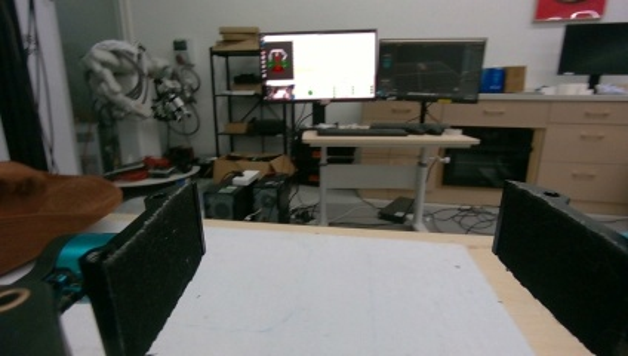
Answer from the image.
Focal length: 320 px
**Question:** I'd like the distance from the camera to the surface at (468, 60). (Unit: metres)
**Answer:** 1.709 m.

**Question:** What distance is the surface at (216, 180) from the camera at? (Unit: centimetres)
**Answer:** 285.5 cm.

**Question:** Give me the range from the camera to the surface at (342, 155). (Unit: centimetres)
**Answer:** 277.1 cm.

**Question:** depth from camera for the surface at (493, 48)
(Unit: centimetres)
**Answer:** 277.2 cm.

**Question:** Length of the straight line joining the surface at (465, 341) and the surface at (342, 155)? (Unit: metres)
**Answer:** 2.540 m.

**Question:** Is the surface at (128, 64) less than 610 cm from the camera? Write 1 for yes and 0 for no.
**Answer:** 1

